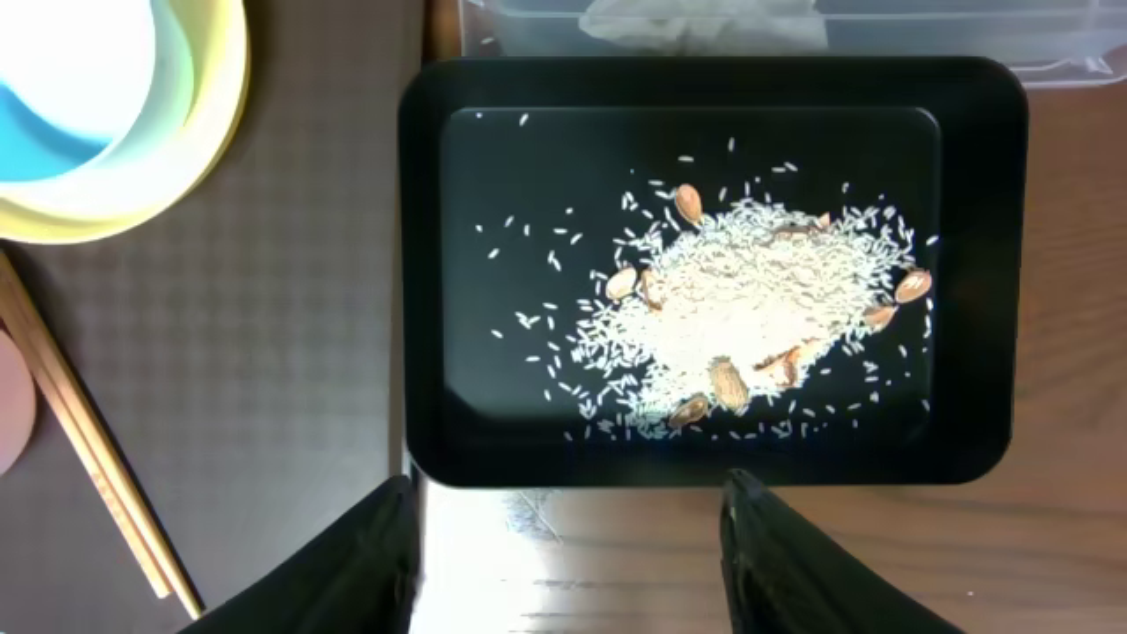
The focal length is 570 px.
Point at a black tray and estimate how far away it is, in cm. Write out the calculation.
Pixel: (902, 129)
Edge pixels: (404, 272), (1018, 272)
Span in the image = 1018 − 404 = 614 px
Real span ≈ 27.6 cm
Distance from the camera = focal length × real span ÷ span in the image = 570 × 27.6 ÷ 614 = 25.6 cm
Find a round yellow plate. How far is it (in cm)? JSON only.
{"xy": [208, 138], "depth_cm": 26.8}
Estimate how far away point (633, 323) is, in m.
0.286
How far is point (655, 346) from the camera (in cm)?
28.7
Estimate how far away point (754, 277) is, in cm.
28.4
